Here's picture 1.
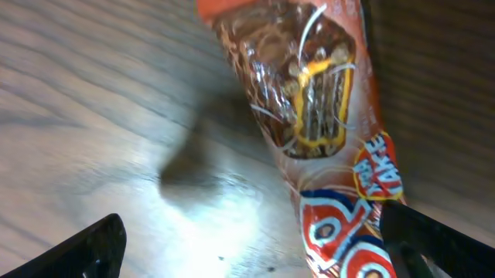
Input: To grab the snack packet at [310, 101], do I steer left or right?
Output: right
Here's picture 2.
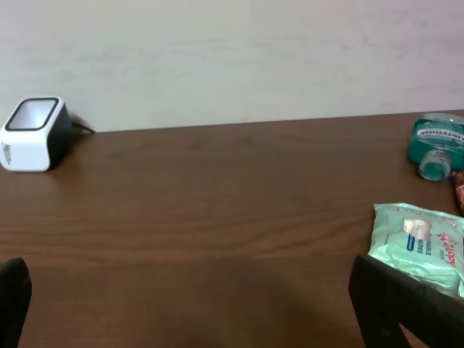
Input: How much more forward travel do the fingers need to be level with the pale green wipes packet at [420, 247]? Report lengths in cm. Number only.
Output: 14.9
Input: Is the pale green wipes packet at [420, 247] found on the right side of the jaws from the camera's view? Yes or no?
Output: yes
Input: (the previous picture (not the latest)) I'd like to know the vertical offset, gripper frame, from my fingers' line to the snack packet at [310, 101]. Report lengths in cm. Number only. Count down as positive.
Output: -5.1
